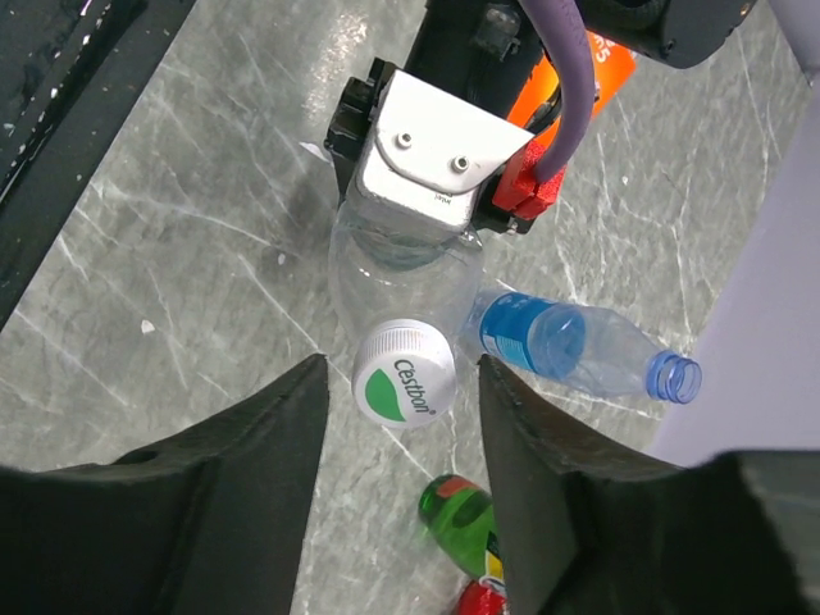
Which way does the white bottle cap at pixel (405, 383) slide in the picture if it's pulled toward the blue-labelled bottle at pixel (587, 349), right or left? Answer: Right
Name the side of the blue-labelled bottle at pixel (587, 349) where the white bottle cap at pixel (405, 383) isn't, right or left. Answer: Right
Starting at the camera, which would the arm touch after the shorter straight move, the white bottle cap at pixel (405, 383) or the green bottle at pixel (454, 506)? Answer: The white bottle cap
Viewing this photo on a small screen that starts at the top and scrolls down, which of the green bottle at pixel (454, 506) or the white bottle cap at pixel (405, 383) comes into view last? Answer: The green bottle
